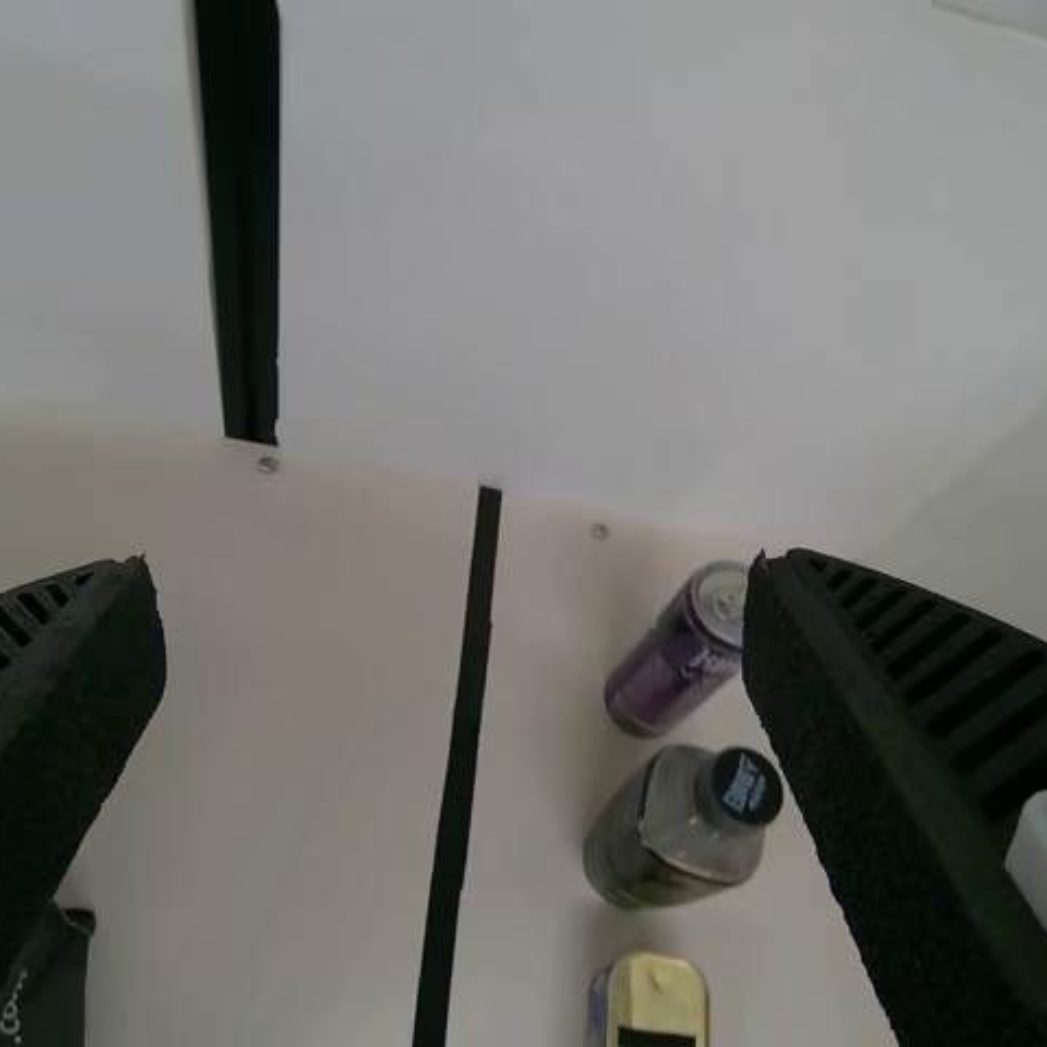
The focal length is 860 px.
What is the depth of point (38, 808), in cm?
8.2
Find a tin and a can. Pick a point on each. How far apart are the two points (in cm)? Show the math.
Tin: at (655, 1000), depth ≈ 45.5 cm
Can: at (681, 648), depth ≈ 48.9 cm
Gap across the image ≈ 18.5 cm
Depth gap = 48.9 - 45.5 = 3.4 cm
Straight-line distance = √(gap across the image² + depth gap²) = √(18.5² + 3.4²) = 18.8 cm
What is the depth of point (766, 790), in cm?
40.6
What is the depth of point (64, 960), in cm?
42.1
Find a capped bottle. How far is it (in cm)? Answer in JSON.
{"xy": [677, 832], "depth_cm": 42.4}
